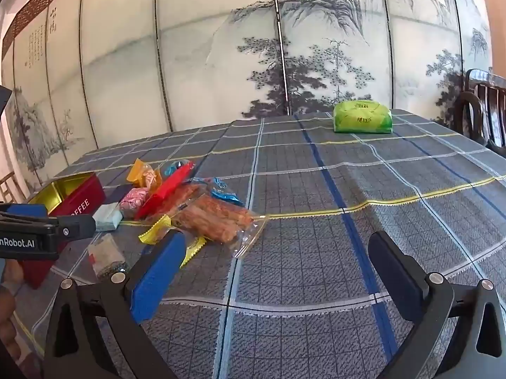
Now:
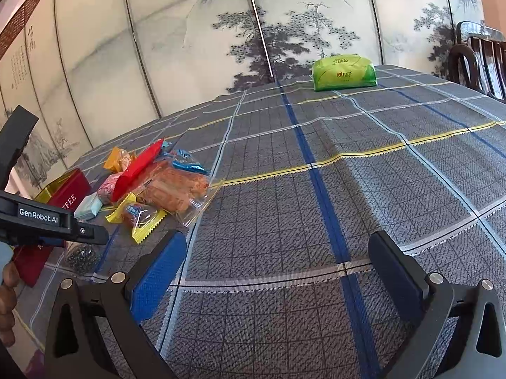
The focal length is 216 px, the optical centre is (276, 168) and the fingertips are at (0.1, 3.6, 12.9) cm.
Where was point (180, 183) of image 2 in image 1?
[223, 214]
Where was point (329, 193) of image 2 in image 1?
[361, 236]
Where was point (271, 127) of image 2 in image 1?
[299, 165]
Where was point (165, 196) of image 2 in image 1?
[208, 225]
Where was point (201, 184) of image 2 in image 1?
[247, 218]
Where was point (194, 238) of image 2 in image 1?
[240, 262]
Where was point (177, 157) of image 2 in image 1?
[214, 186]
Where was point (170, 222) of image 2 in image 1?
[211, 249]
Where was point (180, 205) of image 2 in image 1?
[225, 236]
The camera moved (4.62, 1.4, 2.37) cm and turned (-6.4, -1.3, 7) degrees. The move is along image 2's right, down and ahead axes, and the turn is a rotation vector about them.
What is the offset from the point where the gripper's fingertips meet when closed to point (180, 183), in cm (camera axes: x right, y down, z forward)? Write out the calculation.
Match in image 1: (223, 214)
Lens distortion: too large to triangulate
Estimated depth ~ 19.2 cm
Right of the camera ~ -9.1 cm
Down from the camera ~ 1.5 cm
Offset = (right, down, depth) - fingertips = (-9.1, 1.5, 19.2) - (0.1, 3.6, 12.9) = (-9.2, -2.1, 6.3) cm
Between the fingers? no
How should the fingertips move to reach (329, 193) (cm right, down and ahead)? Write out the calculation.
Match in image 1: (361, 236)
Lens distortion: too large to triangulate
Estimated depth ~ 16.4 cm
Right of the camera = (x - centre x) * depth / focal length = (329 - 276) * 16.4 / 216 = 4.0 cm
Down from the camera = (y - centre y) * depth / focal length = (193 - 168) * 16.4 / 216 = 1.9 cm
Offset = (right, down, depth) - fingertips = (4.0, 1.9, 16.4) - (0.1, 3.6, 12.9) = (3.9, -1.7, 3.5) cm
Between the fingers? no
